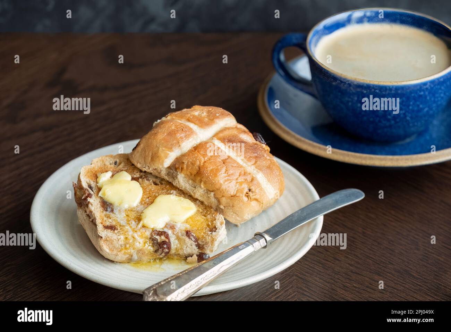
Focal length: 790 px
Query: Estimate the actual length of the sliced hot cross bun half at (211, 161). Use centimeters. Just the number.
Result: 9.1
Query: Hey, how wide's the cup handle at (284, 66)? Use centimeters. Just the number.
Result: 2.8
